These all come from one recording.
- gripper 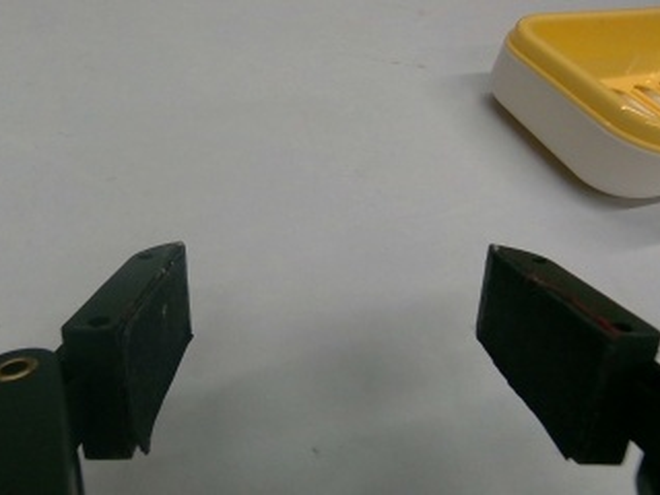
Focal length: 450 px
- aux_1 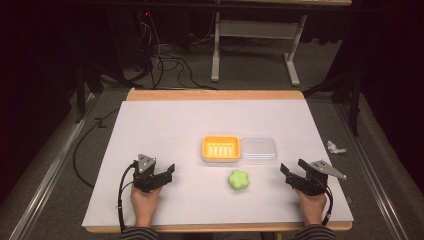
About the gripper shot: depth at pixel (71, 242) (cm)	17.6
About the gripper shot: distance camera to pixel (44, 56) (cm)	26.8
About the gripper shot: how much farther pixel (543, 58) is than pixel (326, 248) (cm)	6.2
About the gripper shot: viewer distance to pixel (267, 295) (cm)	18.4
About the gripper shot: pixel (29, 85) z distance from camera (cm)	24.7
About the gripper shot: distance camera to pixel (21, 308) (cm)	14.2
